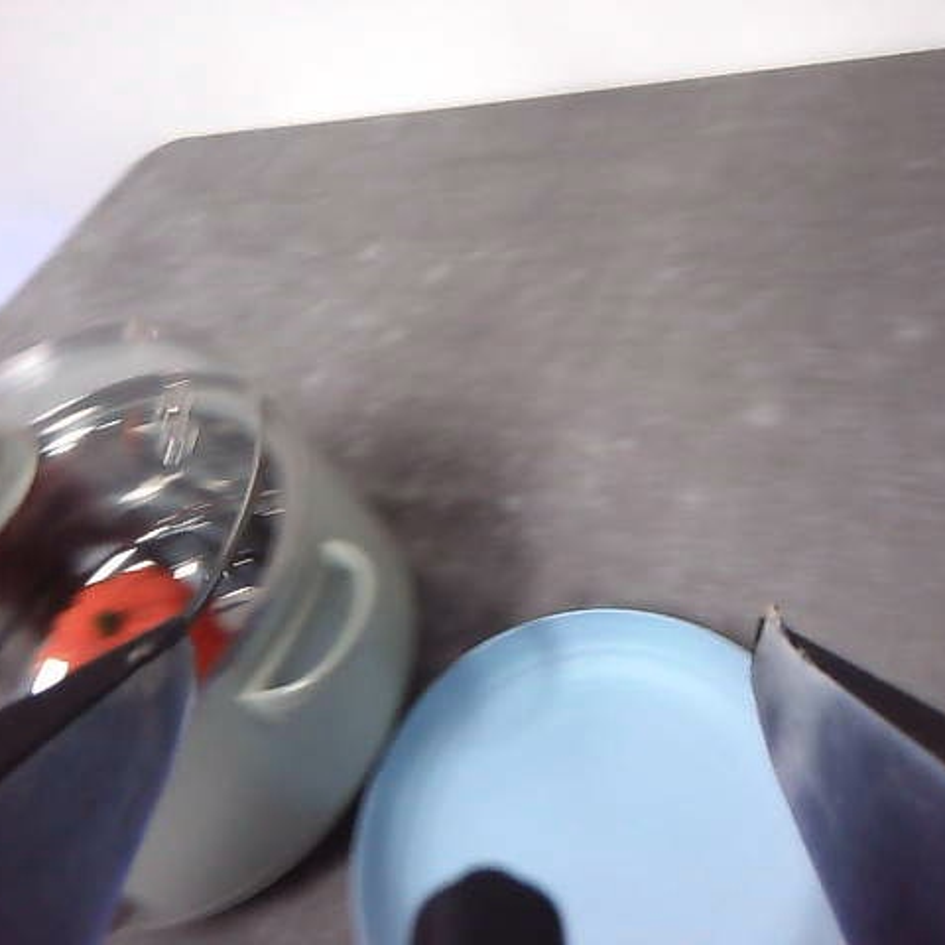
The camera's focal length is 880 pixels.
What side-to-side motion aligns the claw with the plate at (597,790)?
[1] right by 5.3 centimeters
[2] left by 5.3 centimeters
[1] right by 5.3 centimeters
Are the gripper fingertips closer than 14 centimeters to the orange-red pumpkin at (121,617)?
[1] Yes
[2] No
[2] No
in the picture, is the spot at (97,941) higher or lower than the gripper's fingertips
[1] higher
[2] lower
[2] lower
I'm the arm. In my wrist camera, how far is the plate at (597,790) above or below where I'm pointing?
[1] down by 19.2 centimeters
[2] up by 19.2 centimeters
[1] down by 19.2 centimeters
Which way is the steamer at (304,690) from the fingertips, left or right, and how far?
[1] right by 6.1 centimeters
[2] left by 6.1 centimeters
[2] left by 6.1 centimeters
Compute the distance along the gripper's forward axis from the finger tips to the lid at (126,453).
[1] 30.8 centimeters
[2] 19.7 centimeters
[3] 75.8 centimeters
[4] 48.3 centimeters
[1] 30.8 centimeters
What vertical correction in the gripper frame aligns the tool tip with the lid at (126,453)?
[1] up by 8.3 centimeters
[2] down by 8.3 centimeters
[2] down by 8.3 centimeters
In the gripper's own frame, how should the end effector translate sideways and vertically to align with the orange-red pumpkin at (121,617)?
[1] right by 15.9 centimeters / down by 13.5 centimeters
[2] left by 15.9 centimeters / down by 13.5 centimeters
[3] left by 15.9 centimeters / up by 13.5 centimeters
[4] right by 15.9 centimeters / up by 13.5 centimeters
[2] left by 15.9 centimeters / down by 13.5 centimeters
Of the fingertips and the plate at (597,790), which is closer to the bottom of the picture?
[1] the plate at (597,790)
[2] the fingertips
[1] the plate at (597,790)
